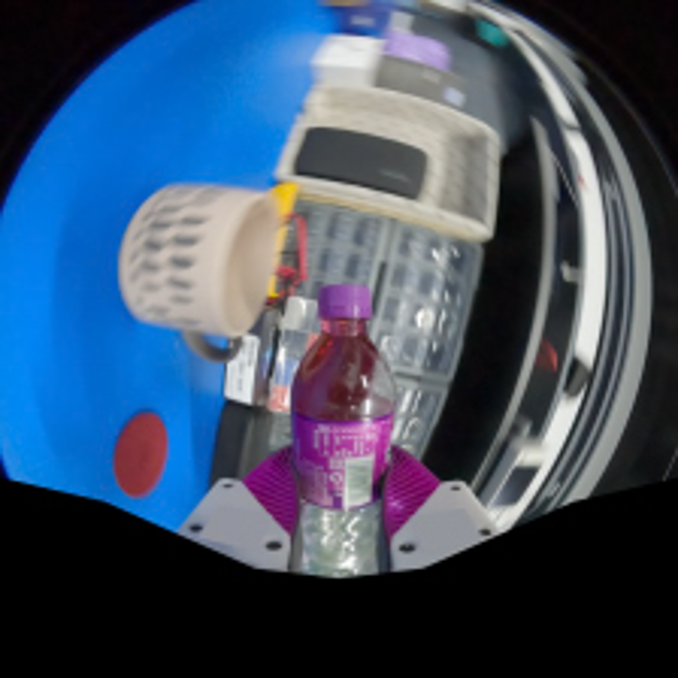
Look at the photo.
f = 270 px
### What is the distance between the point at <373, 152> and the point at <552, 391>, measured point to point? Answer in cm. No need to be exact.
The distance is about 61 cm.

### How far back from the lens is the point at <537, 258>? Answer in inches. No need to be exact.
13 in.

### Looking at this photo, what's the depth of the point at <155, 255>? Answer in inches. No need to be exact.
4 in from the camera.

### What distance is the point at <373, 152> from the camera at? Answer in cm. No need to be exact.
That's 33 cm.

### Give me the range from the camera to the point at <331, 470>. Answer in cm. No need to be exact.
11 cm, roughly.

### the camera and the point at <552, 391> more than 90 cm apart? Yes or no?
no

